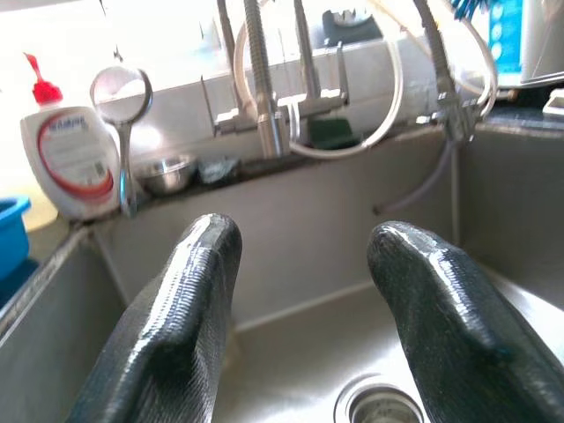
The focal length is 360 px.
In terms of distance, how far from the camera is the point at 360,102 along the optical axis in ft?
1.82

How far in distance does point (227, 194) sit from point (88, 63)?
0.798ft

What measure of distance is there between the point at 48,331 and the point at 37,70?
11.84 inches

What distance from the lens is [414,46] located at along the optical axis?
51.8 centimetres

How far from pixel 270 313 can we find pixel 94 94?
39.9cm

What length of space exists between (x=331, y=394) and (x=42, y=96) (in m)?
0.49

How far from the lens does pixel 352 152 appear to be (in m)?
0.49

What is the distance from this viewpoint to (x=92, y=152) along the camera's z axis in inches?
17.00

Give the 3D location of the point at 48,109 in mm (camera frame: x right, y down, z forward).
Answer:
(-273, -115, 408)

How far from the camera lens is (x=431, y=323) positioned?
0.226ft

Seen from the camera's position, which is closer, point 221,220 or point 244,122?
point 221,220

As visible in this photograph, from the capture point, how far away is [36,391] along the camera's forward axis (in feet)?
0.85

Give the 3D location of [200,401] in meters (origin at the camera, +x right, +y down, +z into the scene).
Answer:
(-0.015, 0.034, 0.063)

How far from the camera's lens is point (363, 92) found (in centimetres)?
55.1

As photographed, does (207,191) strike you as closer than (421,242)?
No

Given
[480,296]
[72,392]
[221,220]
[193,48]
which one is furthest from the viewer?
[193,48]

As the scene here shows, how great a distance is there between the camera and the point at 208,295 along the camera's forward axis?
6.5 cm

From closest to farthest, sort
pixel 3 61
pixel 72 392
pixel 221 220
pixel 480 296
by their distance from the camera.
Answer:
pixel 480 296 < pixel 221 220 < pixel 72 392 < pixel 3 61

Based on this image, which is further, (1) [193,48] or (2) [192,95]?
(1) [193,48]

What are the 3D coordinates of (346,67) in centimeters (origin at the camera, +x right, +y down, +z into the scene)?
(9.3, -21.4, 53.4)

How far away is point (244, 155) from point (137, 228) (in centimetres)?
17.7

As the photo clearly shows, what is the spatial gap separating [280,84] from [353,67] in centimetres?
11.9

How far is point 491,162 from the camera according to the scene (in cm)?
48.6
